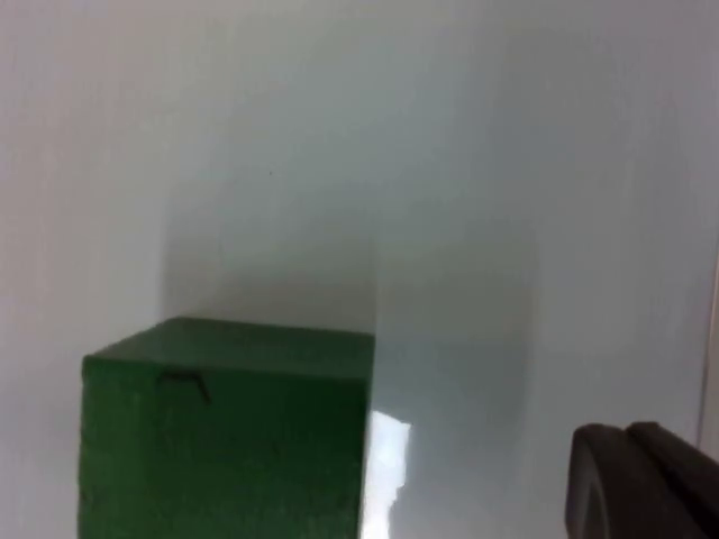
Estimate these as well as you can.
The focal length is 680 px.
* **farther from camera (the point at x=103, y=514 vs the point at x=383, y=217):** The point at x=383, y=217
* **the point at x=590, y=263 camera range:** 0.16 meters
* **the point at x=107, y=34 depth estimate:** 0.17 meters
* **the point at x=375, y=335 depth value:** 0.17 meters
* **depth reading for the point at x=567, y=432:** 0.17 meters
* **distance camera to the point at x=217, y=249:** 0.17 meters
